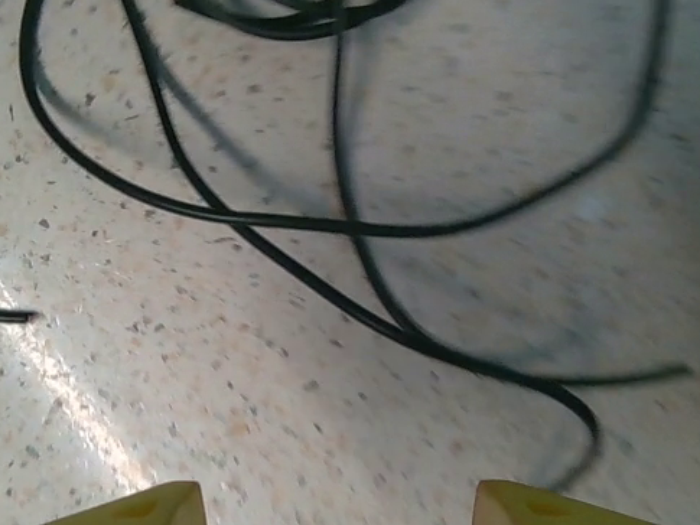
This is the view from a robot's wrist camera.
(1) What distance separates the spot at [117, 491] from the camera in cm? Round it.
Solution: about 16 centimetres
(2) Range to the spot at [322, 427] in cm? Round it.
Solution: about 16 centimetres
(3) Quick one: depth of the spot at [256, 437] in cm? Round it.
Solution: about 16 centimetres
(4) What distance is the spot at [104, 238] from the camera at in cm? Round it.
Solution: about 15 centimetres
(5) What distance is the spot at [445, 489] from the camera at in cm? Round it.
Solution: about 17 centimetres
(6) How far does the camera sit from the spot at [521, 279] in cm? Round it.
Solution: about 16 centimetres
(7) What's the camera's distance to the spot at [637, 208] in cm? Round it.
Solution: about 17 centimetres
